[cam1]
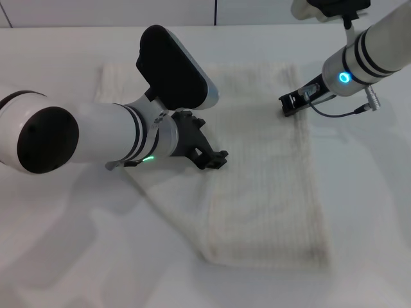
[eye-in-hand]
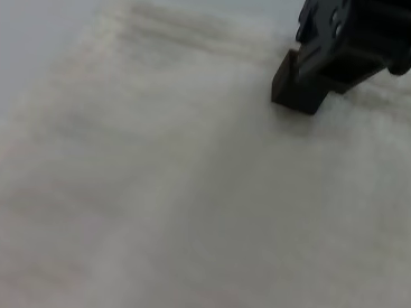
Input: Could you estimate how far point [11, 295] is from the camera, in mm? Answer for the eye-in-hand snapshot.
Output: Approximately 254 mm.
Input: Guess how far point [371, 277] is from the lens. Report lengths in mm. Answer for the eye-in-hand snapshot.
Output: Approximately 244 mm.
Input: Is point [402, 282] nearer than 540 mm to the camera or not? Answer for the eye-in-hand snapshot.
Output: Yes.
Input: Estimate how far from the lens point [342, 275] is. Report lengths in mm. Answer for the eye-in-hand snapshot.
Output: Approximately 247 mm.
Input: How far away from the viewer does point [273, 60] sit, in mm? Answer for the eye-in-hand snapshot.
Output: Approximately 309 mm.
